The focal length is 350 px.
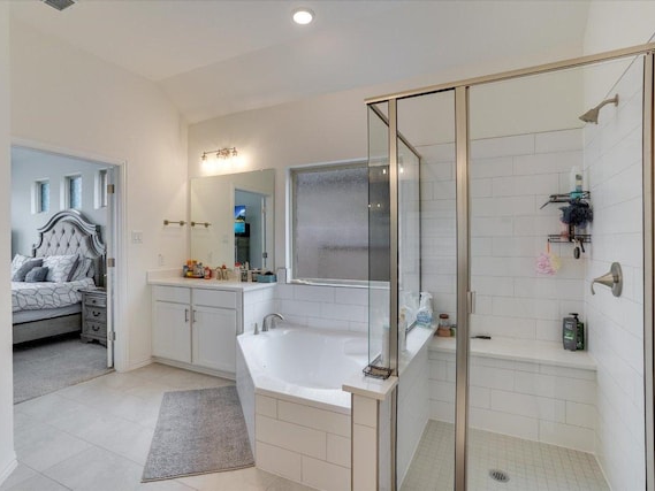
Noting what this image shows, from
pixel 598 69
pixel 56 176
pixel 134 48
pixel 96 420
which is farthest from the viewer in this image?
pixel 56 176

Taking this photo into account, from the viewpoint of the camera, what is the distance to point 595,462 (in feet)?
6.42

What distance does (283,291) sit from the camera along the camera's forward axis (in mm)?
3268

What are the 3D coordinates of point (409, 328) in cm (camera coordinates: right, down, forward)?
(46, 47, 199)

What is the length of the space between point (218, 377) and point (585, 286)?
292 cm

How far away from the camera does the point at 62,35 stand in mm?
2650

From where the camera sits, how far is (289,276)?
130 inches

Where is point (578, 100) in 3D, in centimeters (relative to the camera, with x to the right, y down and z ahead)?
(152, -88, 215)

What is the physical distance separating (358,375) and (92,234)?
15.9ft

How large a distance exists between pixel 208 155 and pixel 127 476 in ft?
9.64

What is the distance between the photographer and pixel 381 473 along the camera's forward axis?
1591 millimetres

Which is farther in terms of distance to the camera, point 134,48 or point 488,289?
point 134,48

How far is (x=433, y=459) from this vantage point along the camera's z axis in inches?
72.6

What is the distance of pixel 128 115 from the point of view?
10.5ft

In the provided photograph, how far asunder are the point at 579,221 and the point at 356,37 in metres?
2.00

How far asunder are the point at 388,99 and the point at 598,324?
1.74 meters

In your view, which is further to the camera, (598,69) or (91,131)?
(91,131)

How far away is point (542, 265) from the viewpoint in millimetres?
2291

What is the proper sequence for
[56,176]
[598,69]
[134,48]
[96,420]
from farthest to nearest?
[56,176], [134,48], [96,420], [598,69]

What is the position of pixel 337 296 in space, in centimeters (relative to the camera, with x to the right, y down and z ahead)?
(9, 44, 303)

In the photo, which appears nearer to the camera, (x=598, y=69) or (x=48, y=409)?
(x=598, y=69)

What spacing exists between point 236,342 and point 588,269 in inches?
100

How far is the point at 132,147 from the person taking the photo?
3.25 metres
